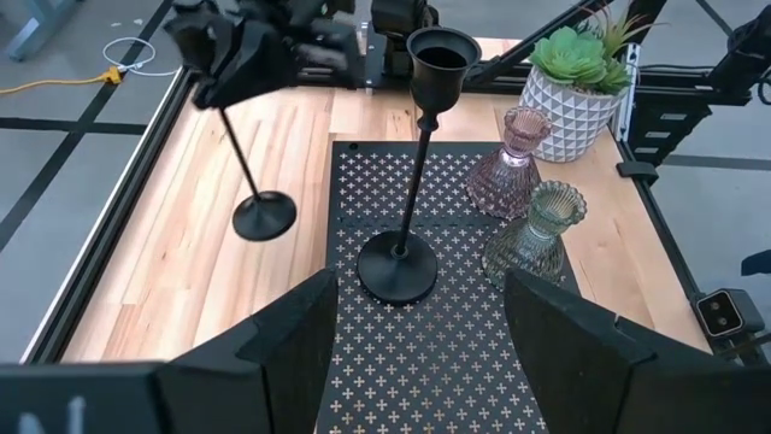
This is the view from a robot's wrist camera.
The distance from the fingertips to the black holder at pixel (398,267) is 22 cm.
